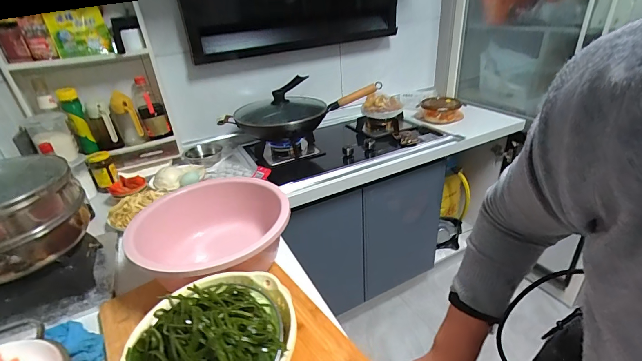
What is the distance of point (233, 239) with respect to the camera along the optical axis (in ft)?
2.777

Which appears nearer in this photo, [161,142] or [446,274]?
[161,142]

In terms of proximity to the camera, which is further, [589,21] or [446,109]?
[446,109]

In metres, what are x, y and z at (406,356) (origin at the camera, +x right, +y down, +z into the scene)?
(0.368, 0.753, 1.403)

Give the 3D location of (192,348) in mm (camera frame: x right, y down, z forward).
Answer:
(-142, 186, 362)

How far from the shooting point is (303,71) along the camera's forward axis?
152.1cm

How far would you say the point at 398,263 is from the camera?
6.551 ft

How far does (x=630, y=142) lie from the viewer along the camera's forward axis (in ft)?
0.561

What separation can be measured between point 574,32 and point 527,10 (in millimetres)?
219

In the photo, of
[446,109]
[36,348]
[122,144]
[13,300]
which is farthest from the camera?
[446,109]

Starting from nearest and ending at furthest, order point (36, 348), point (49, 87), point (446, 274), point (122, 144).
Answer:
1. point (36, 348)
2. point (49, 87)
3. point (122, 144)
4. point (446, 274)

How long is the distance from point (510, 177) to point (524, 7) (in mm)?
1521

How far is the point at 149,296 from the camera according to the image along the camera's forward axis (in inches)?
25.23

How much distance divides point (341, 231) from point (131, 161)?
0.944 m

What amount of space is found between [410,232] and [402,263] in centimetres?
21.9

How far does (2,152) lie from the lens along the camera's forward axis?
2.534 ft

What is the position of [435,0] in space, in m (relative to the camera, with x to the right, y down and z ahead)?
(0.676, -1.060, 1.924)

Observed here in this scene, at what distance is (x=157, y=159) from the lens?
3.847ft

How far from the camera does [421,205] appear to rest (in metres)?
1.866

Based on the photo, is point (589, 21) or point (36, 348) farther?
point (589, 21)

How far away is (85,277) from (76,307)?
0.067m

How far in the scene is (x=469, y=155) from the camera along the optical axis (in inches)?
62.65

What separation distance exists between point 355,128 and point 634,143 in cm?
134.2
